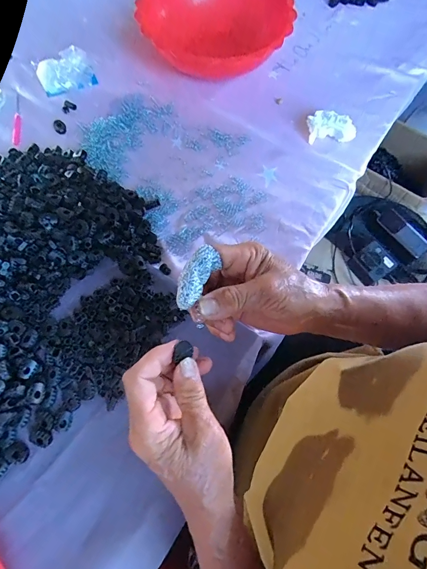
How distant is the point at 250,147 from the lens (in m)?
0.51

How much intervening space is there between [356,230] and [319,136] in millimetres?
367

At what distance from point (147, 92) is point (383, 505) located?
0.61 metres

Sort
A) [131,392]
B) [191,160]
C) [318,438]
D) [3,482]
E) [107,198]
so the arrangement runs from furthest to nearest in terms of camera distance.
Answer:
1. [191,160]
2. [107,198]
3. [3,482]
4. [318,438]
5. [131,392]

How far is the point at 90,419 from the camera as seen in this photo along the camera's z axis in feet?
1.17

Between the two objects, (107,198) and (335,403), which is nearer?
(335,403)

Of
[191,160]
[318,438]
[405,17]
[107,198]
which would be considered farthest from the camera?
[405,17]

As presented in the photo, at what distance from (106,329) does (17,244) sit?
0.15m

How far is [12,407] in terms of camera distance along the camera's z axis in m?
0.34

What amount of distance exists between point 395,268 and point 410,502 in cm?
67.1

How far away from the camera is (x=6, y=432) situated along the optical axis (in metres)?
0.34

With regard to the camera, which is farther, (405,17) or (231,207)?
(405,17)

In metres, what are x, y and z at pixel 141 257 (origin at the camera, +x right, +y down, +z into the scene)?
(-0.092, -0.035, 0.425)

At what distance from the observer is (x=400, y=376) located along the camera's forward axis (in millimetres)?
239

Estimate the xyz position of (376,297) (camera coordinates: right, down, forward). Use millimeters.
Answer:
(150, 12, 305)

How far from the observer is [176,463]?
21.3cm

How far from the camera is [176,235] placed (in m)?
0.45

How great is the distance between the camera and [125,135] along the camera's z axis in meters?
0.51

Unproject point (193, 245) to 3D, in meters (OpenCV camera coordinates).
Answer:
(-0.027, -0.052, 0.442)

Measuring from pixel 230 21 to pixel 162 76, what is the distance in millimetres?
144

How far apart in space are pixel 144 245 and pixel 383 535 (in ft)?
1.20

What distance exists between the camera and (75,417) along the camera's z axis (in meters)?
0.35

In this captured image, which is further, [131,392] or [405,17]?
[405,17]
